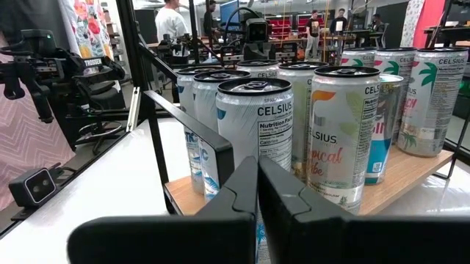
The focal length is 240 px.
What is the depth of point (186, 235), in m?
0.035
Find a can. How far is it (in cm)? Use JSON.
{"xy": [391, 81], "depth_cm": 26.3}
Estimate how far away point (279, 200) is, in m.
0.077
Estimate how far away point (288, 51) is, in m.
0.585
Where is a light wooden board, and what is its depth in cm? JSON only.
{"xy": [410, 168], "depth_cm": 36.5}
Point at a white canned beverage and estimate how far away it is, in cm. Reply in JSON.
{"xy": [439, 62], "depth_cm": 32.8}
